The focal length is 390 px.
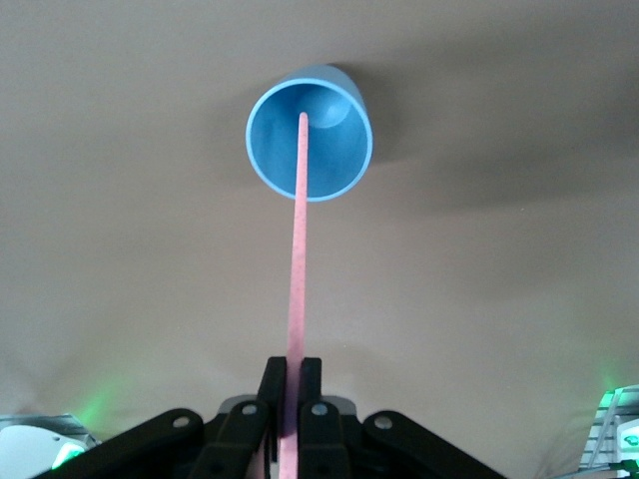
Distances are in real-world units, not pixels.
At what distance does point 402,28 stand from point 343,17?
0.147 ft

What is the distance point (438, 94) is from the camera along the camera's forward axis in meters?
0.31

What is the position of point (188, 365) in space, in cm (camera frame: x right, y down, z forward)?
(-19.1, 17.8, 55.0)

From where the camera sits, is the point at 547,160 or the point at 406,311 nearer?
the point at 547,160

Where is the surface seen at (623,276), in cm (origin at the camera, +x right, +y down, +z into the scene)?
(31.5, 3.7, 39.9)

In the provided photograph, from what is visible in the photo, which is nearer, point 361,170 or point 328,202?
point 361,170

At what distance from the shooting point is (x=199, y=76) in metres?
0.32

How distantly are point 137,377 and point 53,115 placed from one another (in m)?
0.40

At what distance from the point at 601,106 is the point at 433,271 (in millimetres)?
206

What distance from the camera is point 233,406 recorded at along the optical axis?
12.2cm

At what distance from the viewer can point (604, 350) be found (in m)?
0.46

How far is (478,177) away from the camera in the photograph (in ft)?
1.15

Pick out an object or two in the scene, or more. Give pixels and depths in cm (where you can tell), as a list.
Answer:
- chopstick (298, 249): 20.7 cm
- blue cup (334, 165)

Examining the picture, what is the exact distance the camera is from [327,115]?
0.32m

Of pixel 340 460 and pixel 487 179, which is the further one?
pixel 487 179

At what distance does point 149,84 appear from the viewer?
325mm

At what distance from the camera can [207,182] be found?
376mm

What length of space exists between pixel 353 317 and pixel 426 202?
6.84 inches
